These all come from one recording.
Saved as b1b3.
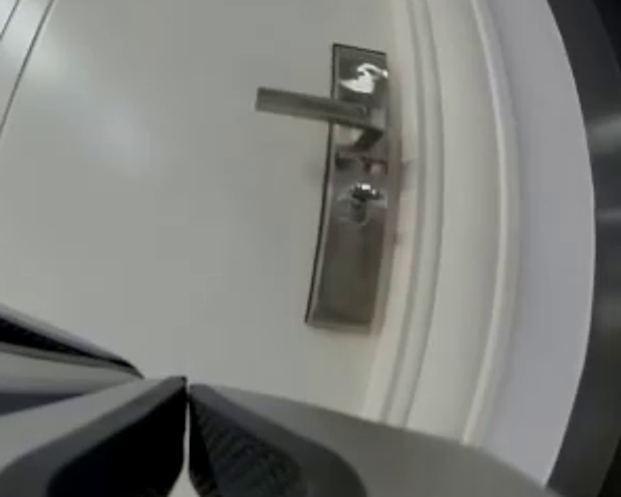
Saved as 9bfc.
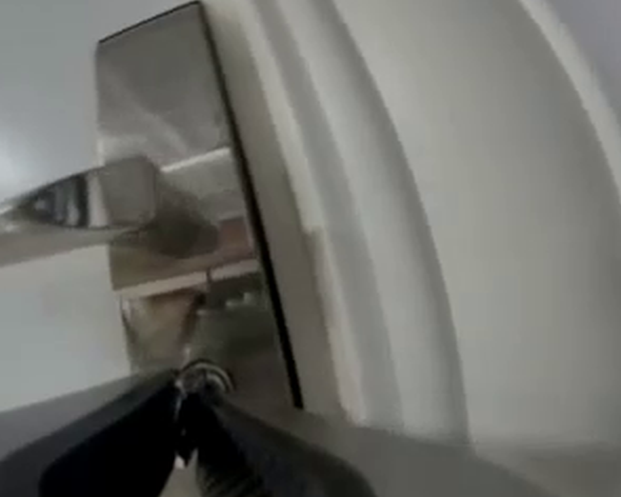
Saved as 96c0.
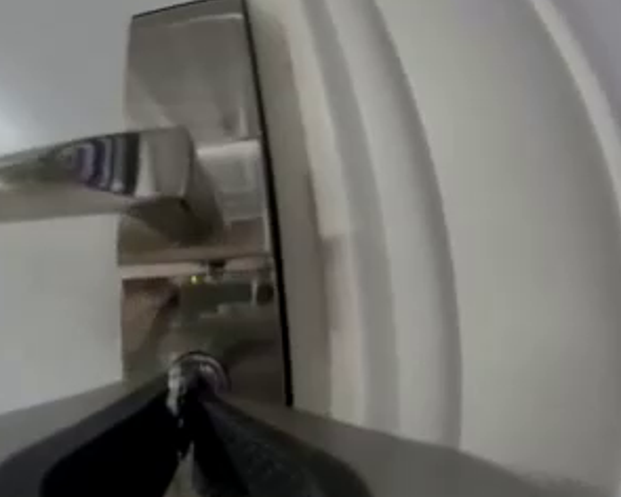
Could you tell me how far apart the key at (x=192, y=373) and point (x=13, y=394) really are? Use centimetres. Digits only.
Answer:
10.4
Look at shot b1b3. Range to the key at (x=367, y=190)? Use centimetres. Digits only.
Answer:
35.3
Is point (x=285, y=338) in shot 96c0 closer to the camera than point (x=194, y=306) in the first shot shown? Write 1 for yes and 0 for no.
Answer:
1
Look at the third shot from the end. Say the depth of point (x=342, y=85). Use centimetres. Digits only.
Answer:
36.3
